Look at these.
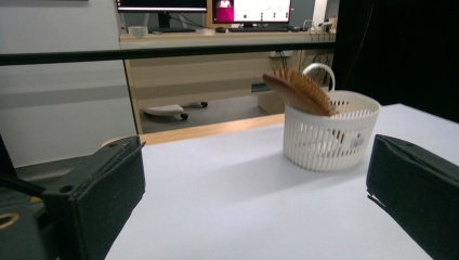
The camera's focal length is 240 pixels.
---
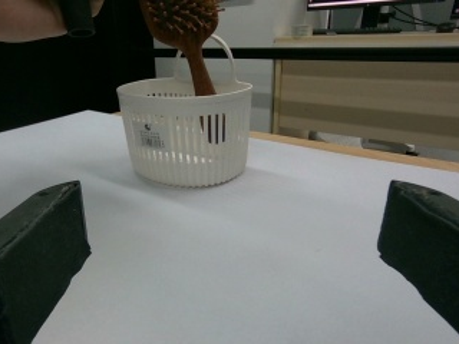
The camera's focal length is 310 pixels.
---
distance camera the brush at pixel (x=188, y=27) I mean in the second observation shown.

0.32 m.

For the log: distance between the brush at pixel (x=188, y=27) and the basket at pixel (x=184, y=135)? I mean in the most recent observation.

0.11 m.

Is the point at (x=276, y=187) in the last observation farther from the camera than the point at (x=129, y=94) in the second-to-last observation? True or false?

False.

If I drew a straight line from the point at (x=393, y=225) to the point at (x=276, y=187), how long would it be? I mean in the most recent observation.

0.26 m.

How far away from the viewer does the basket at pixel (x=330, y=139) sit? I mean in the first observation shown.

0.35 m.

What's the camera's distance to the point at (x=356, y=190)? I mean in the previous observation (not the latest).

0.35 m.

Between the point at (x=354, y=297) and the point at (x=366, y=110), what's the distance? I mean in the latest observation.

1.32 m.

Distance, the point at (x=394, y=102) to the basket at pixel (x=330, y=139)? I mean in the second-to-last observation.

1.48 m.

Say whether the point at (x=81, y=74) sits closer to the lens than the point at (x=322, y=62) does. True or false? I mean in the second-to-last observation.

True.

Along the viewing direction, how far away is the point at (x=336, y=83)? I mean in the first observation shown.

1.55 m.

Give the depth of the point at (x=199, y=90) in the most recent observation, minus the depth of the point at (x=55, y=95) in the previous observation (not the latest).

-0.87 m.

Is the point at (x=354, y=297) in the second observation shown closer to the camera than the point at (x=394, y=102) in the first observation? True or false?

True.

